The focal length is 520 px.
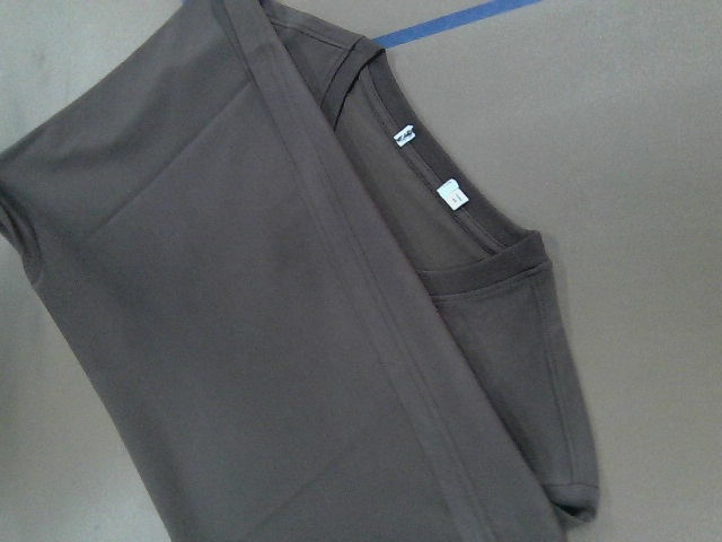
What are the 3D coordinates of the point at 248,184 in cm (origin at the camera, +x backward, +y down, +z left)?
(-39.6, -6.4, 8.6)

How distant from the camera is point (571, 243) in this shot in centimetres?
31.5

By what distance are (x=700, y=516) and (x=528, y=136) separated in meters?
0.238

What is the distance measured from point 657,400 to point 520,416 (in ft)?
0.250

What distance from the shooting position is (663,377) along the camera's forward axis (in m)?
0.295

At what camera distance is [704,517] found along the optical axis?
0.285m

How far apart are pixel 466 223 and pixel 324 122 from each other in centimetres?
12.3

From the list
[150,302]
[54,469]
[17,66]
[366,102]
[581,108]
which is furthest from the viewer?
[17,66]

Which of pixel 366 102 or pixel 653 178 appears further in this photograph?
pixel 366 102

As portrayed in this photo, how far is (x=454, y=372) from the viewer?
1.069ft

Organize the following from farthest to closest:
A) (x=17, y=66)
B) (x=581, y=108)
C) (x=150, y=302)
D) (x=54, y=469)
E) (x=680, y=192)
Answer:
(x=17, y=66), (x=54, y=469), (x=150, y=302), (x=581, y=108), (x=680, y=192)

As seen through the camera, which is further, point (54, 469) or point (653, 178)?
point (54, 469)

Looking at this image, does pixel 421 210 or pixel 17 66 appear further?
pixel 17 66

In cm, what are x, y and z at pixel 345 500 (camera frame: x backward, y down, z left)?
(-34.9, 15.5, 1.1)

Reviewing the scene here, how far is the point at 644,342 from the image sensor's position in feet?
0.982

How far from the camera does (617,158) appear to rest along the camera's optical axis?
308mm

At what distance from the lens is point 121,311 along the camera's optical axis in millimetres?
434

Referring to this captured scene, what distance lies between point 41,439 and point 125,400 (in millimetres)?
116

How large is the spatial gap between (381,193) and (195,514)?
276 millimetres

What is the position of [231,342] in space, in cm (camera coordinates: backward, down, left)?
(-39.5, 5.6, 9.9)

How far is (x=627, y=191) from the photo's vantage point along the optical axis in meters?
0.306

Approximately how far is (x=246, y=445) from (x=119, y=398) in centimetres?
12.3

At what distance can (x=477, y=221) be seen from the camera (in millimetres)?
335
